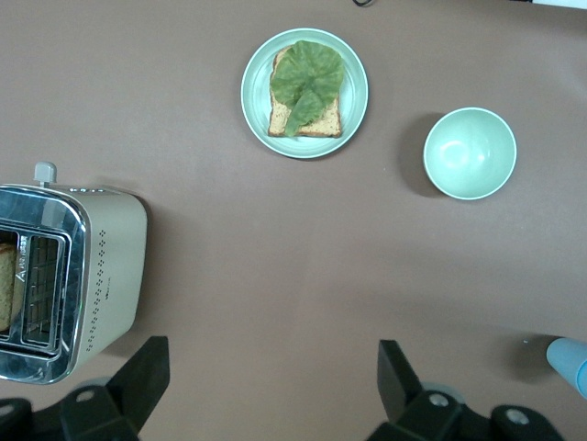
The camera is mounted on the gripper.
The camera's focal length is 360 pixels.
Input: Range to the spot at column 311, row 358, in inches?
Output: 24.1 in
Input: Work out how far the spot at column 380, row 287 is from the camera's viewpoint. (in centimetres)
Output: 59.7 cm
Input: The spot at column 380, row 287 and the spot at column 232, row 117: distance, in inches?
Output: 14.7 in
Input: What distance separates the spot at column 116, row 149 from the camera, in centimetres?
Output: 59.5 cm
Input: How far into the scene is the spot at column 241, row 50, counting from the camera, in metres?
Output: 0.573 m
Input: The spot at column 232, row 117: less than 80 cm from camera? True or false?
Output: true
